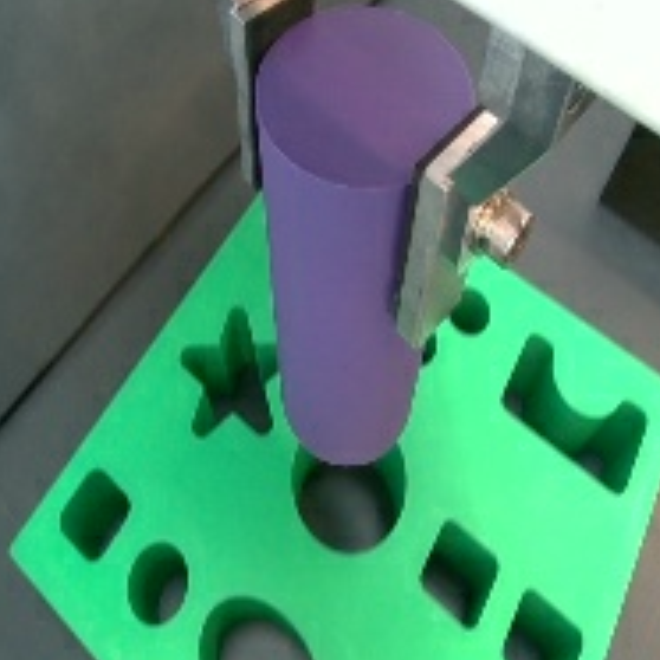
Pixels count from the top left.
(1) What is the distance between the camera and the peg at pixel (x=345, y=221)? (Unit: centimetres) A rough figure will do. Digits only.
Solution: 13
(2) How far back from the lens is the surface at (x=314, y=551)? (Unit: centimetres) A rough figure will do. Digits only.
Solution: 24
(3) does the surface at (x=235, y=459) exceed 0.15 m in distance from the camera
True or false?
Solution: true
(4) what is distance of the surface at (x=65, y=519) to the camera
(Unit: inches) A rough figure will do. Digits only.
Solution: 10
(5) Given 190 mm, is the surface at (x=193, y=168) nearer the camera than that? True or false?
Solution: false
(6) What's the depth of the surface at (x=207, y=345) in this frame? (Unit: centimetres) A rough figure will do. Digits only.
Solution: 28
